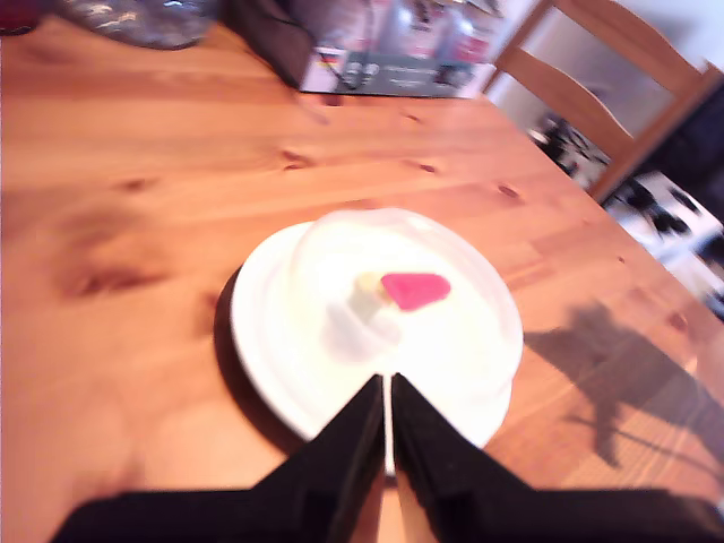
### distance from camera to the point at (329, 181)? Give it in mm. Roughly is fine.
roughly 475 millimeters

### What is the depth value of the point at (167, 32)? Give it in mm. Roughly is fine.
roughly 491 millimeters

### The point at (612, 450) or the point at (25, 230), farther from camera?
the point at (612, 450)

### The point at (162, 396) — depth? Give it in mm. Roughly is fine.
roughly 279 millimeters

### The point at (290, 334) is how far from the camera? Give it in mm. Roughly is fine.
roughly 326 millimeters

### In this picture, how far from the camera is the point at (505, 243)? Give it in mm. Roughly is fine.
roughly 530 millimeters

